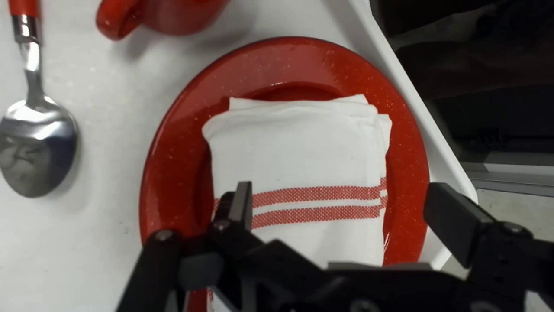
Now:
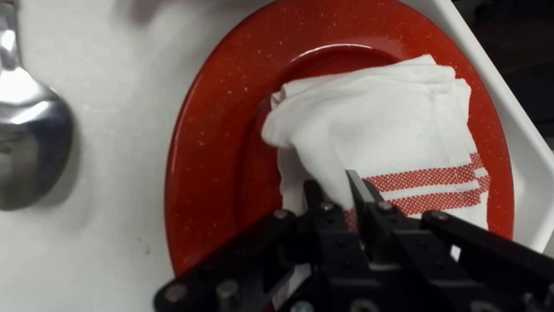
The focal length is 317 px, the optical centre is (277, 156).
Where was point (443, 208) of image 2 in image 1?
[354, 217]
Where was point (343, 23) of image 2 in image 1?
[296, 65]
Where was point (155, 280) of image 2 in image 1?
[131, 253]
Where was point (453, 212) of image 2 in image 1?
[360, 222]
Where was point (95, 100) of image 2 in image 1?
[94, 117]
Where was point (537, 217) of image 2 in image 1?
hidden
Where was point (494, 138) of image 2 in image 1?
[418, 164]
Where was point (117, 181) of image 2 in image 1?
[107, 178]
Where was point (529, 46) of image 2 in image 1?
[515, 65]
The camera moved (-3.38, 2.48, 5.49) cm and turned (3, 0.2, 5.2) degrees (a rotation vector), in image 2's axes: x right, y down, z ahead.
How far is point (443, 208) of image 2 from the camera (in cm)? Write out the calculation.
In image 1: (354, 217)
Lens distortion: small
With the camera's turn undone = (354, 217) rotated by (-3, -0.2, -5.2) degrees = (360, 227)
Parallax in x = 360 - 443 = -83 px
Pixels from centre = 360 - 277 = 83 px
Depth = (focal length * move right - pixels from centre * move ahead) / parallax = (317 * (-3.38) - 83 * 5.49) / (-83) = (-1071.46 - 455.67) / (-83) = -1527.13 / (-83) = 18.4 cm
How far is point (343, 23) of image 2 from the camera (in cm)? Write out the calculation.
In image 1: (296, 65)
Lens distortion: small
With the camera's turn undone = (296, 65) rotated by (-3, -0.2, -5.2) degrees = (287, 81)
Parallax in y = 81 - 23 = 58 px
Pixels from centre = 81 - 156 = -75 px
Depth = (focal length * move down - pixels from centre * move ahead) / parallax = (317 * 2.48 - (-75) * 5.49) / 58 = (786.16 - (-411.75)) / 58 = 1197.91 / 58 = 20.7 cm
